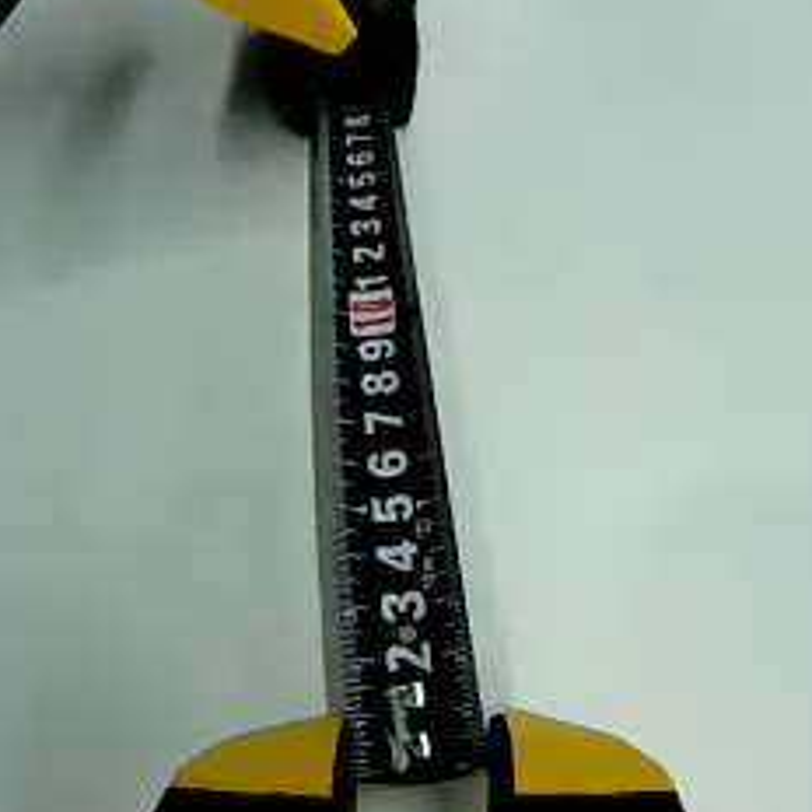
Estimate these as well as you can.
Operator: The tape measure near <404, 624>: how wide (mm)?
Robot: Approximately 22 millimeters.
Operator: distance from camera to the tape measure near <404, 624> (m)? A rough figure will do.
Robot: It's about 0.12 meters away.
